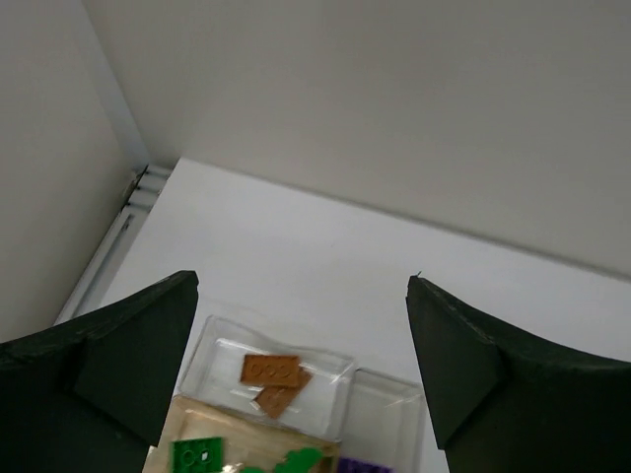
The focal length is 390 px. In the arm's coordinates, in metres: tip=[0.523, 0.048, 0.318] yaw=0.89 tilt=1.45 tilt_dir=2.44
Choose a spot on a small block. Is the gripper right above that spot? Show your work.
Small block: at (263, 370)
Spot straight below the gripper: (269, 412)
Error right in the picture ≈ -0.010 m
Error up in the picture ≈ 0.042 m
Picture right, in the arm's axes = (cos(yaw), sin(yaw)) = (cos(0.89), sin(0.89)) = (0.629, 0.777)
Picture up, in the arm's axes = (-sin(yaw), cos(yaw)) = (-0.777, 0.629)
Move = error right · picture right + error up · picture up = -0.010 · (0.629, 0.777) + 0.042 · (-0.777, 0.629) = (-0.039, 0.019) m
Goal = tip + move = (0.523, 0.048) + (-0.039, 0.019) = (0.484, 0.067) m
Distance to move = √((-0.039)² + 0.019²) = 0.043 m
Lined up (within 0.02 m)? 0.043 ≥ 0.02, so no
